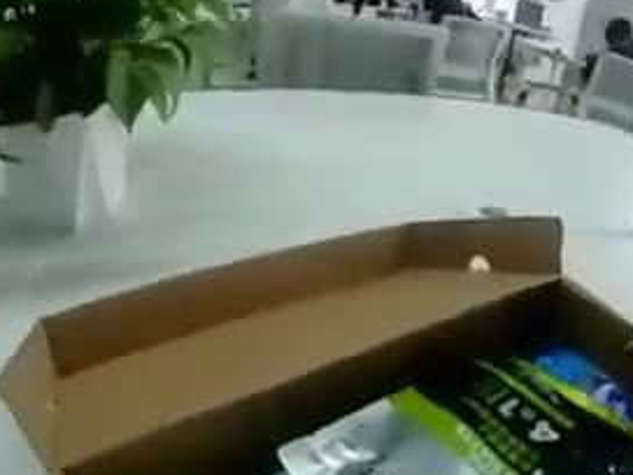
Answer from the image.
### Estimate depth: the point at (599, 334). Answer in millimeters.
Roughly 252 mm

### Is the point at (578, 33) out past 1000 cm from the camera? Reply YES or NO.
NO

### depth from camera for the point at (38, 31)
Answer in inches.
Roughly 13.8 in

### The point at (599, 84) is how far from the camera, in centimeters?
Roughly 262.0 cm

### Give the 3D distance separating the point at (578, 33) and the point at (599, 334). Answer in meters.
Roughly 6.646 m

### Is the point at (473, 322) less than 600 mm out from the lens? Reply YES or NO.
YES

